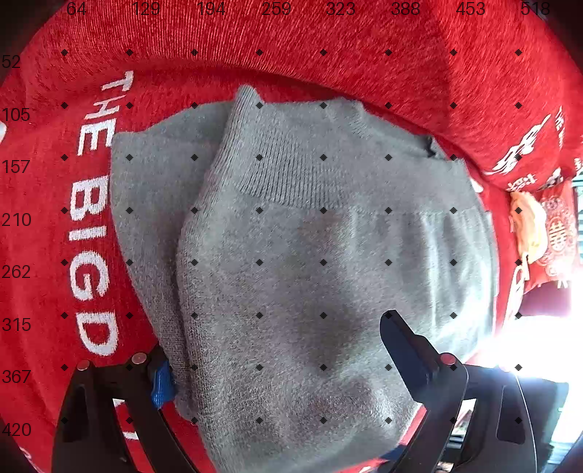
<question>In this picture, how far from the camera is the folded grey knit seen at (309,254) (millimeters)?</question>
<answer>About 135 mm</answer>
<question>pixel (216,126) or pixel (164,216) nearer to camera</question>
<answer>Pixel (164,216)</answer>
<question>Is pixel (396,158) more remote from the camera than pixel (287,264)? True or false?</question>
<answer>True</answer>
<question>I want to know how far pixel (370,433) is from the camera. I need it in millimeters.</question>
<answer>About 102 mm</answer>
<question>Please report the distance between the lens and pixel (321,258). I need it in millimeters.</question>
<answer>About 135 mm</answer>
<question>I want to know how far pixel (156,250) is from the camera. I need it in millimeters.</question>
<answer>About 111 mm</answer>
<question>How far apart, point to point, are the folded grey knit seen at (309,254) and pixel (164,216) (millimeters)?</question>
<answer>About 92 mm</answer>
